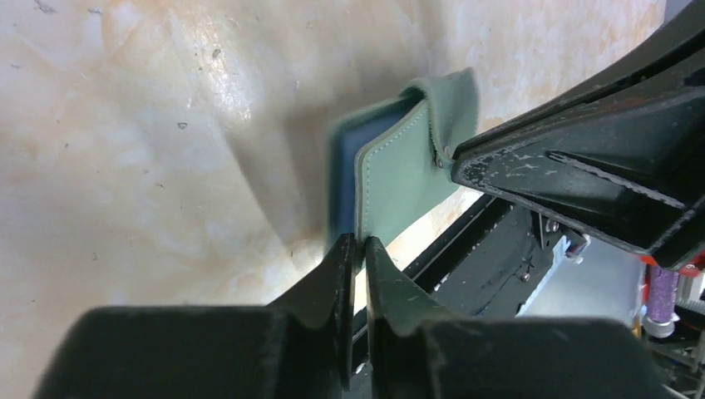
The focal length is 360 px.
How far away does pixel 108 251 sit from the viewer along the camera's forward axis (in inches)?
4.76

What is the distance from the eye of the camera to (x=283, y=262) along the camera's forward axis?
0.167m

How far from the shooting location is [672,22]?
0.128 m

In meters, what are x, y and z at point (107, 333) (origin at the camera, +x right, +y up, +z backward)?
(-0.022, -0.012, -0.032)

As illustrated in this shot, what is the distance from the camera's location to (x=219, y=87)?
13.2 cm

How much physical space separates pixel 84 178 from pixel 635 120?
0.598ft

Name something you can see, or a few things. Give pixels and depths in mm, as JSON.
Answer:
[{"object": "green cover", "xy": [399, 179], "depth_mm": 141}, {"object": "blue strip", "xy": [342, 154], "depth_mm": 132}]

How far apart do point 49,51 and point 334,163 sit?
0.092 metres

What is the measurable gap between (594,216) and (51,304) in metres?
0.198

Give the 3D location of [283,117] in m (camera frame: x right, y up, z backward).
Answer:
(-0.032, 0.034, -0.151)

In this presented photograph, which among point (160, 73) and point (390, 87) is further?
point (390, 87)

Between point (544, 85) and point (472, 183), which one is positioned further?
point (544, 85)

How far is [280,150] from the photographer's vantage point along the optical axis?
153mm

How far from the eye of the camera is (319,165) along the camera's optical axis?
0.168m

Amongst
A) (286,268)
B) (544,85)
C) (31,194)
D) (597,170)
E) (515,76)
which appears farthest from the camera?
(544,85)

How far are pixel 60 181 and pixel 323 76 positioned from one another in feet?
0.339

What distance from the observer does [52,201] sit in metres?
0.108

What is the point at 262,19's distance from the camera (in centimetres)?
13.6
